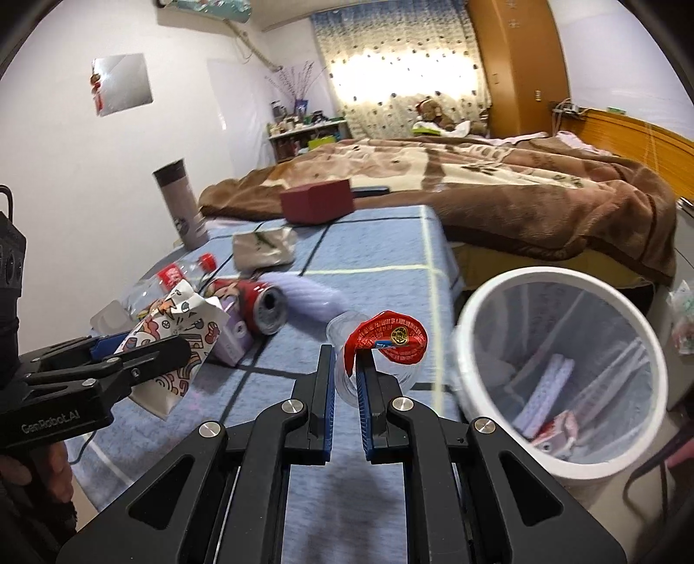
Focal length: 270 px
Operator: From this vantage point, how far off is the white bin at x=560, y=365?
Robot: roughly 233 mm
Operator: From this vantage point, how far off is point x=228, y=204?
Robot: roughly 764 mm
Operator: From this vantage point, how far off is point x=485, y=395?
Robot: roughly 155 mm
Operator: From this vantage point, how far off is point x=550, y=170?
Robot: roughly 703 mm
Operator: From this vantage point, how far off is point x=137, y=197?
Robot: roughly 1025 mm
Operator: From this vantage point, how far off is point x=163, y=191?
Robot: roughly 441 mm
